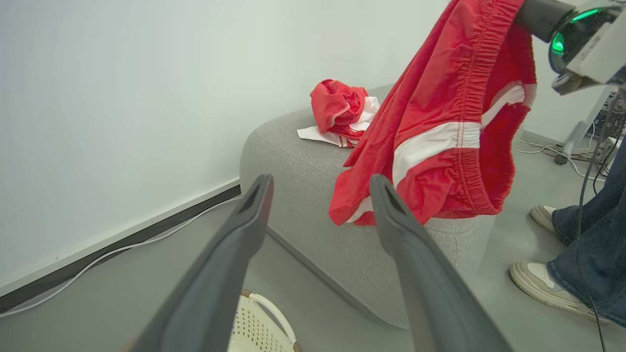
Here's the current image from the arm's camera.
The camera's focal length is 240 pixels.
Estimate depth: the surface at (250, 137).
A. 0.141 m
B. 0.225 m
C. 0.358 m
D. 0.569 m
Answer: D
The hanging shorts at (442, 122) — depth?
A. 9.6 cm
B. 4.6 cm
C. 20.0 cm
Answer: C
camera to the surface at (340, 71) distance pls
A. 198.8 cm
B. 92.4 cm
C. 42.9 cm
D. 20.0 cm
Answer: B
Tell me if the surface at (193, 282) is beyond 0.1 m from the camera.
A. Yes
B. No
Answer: B
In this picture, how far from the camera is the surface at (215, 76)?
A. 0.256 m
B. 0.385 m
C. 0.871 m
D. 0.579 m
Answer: D
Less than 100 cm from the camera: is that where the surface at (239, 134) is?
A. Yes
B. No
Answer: A
